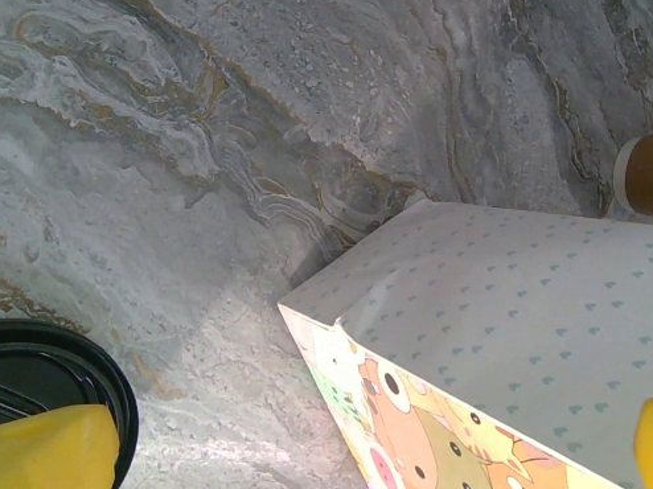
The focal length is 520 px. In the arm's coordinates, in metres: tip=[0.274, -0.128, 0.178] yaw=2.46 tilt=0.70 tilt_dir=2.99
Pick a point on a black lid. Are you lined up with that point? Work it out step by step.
Black lid: at (7, 370)
Spot straight below the gripper: (150, 280)
Offset right in the picture ≈ -0.055 m
Offset up in the picture ≈ -0.026 m
Picture right, in the arm's axes = (cos(yaw), sin(yaw)) = (cos(2.46), sin(2.46)) = (-0.777, 0.630)
Picture up, in the arm's axes = (-sin(yaw), cos(yaw)) = (-0.630, -0.777)
Move = offset right * picture right + offset up * picture up = -0.055 * (-0.777, 0.630) + (-0.026) * (-0.630, -0.777) = (0.059, -0.014) m
New position = tip + move = (0.274, -0.128) + (0.059, -0.014) = (0.333, -0.142) m
Length of the move = sqrt(0.059^2 + (-0.014)^2) = 0.061 m
Lined up (within 0.02 m)? 0.061 >= 0.02, so no
